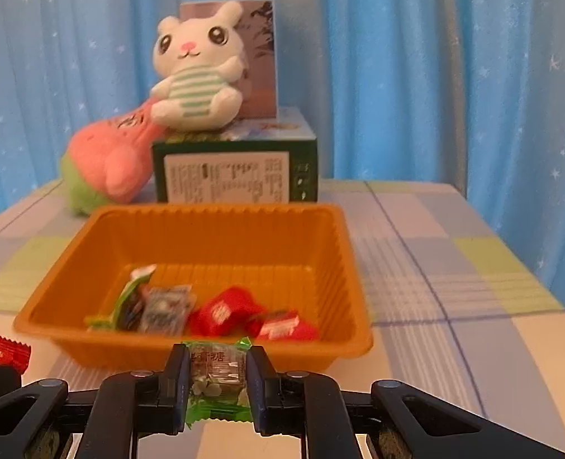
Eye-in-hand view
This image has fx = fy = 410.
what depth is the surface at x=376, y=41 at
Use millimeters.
758 millimeters, roughly.
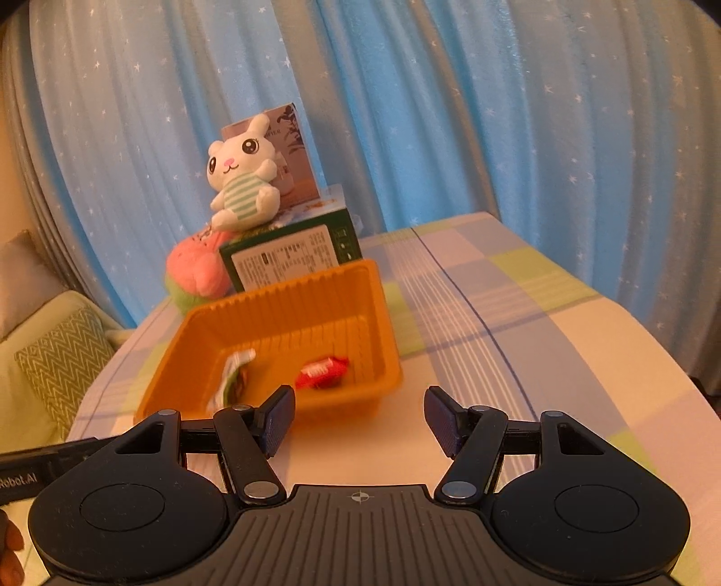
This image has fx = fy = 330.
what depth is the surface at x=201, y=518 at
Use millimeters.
46 millimeters, roughly.
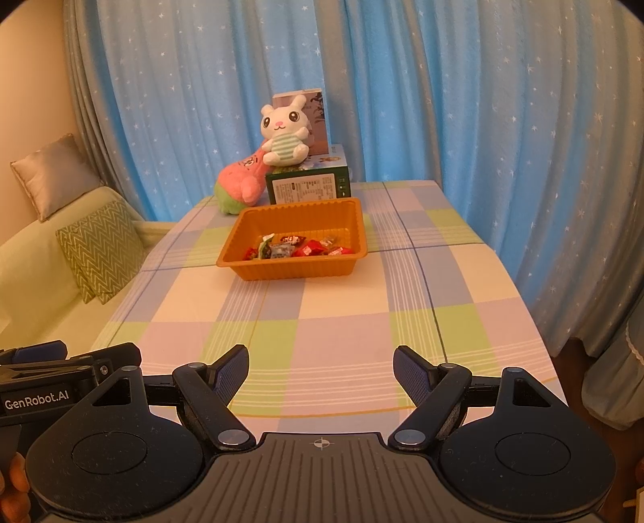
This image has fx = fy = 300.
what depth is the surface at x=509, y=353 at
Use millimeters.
370 millimeters, roughly.
